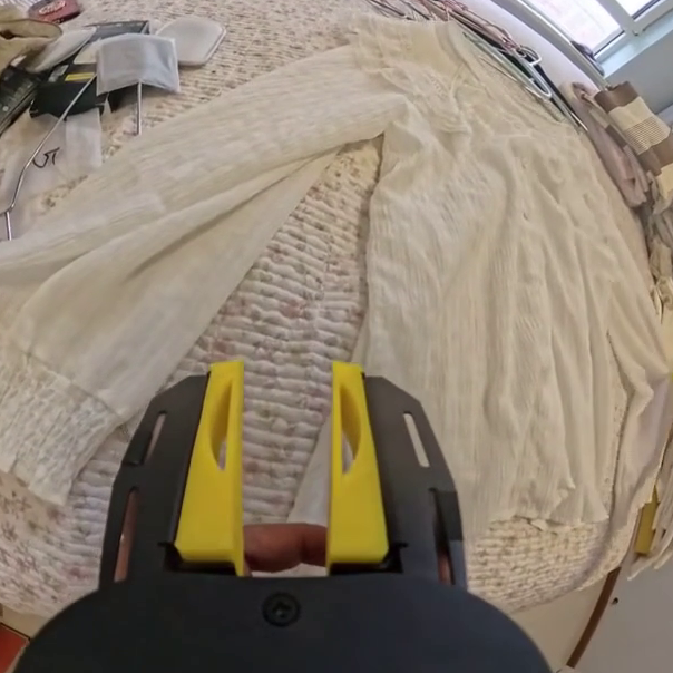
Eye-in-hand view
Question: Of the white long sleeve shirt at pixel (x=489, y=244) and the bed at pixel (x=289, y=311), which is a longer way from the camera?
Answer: The white long sleeve shirt

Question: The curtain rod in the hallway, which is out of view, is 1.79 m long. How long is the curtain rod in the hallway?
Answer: The curtain rod in the hallway is 1.79 m long.

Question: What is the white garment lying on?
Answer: a quilted floral bed cover

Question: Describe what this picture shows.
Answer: A black and yellow gripper is held over a white long-sleeved garment spread out on a quilted floral cover, with hangers and other items around the edges.

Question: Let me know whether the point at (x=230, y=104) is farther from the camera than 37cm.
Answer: No

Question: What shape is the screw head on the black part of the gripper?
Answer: The screw head is round.

